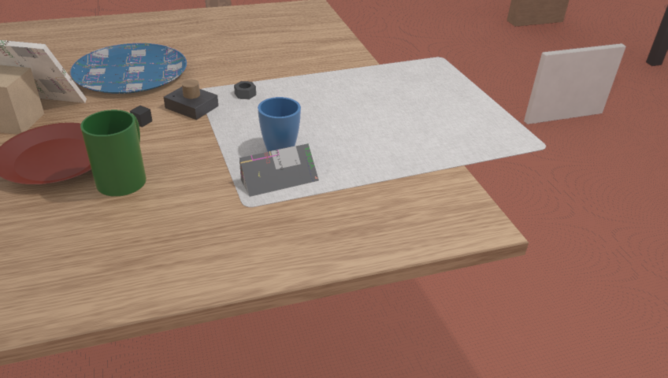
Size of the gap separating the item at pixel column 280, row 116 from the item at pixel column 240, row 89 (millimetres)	162
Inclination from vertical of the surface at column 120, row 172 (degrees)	0
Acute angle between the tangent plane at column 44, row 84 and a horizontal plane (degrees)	61
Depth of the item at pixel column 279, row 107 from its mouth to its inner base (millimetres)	81
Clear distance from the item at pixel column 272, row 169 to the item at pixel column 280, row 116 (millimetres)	27
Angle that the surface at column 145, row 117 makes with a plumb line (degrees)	1
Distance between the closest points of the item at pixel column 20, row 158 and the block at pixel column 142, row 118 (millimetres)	64
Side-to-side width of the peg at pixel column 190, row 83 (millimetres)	32
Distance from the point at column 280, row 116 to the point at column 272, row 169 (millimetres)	88
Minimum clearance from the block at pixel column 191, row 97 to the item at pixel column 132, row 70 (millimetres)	48
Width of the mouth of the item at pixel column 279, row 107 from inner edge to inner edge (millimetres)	63
